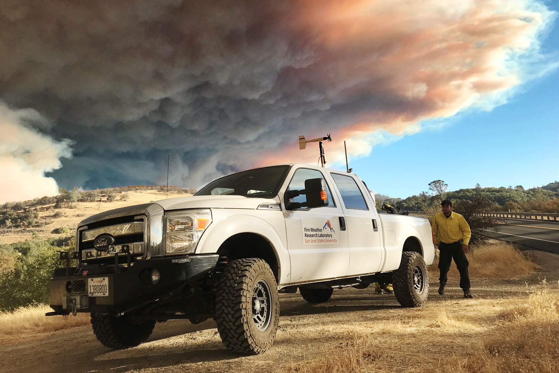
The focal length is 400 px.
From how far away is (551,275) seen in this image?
38.5 feet

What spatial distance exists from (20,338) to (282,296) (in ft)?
19.2

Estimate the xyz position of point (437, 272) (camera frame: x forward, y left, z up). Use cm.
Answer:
(1415, -561, -304)

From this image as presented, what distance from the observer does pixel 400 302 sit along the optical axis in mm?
6953

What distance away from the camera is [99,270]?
387cm

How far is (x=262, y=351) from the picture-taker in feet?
13.2

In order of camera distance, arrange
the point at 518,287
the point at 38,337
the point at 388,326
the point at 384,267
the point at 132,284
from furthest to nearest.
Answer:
the point at 518,287 → the point at 38,337 → the point at 384,267 → the point at 388,326 → the point at 132,284

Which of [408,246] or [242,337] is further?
[408,246]

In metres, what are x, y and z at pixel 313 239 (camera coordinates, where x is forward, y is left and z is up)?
(4.96, -0.42, -0.65)

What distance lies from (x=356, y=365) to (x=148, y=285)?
6.41 ft

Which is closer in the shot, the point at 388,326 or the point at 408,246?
the point at 388,326

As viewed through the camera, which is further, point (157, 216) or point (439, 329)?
point (439, 329)

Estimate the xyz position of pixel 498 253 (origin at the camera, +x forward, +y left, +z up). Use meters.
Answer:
(16.20, -8.88, -2.70)

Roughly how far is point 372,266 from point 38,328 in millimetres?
8231

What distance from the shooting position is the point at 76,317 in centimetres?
920

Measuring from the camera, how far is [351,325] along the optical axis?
5430mm

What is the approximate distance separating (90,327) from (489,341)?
7.37 meters

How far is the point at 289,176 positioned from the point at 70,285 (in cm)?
269

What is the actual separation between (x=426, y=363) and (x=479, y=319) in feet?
8.53

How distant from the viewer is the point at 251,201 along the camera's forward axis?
438 centimetres

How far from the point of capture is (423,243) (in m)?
7.78

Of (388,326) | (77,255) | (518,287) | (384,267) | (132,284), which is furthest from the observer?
(518,287)

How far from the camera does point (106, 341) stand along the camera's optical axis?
483cm
